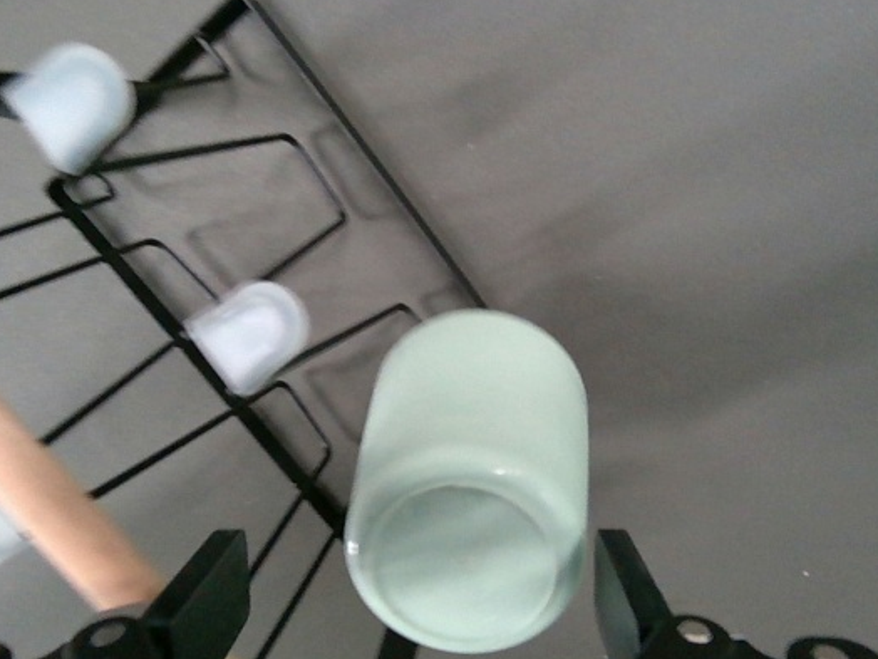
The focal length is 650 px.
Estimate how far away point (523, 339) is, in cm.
19.0
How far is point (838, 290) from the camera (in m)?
0.276
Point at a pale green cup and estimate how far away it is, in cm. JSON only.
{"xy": [469, 478], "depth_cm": 14.5}
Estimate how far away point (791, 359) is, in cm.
28.7
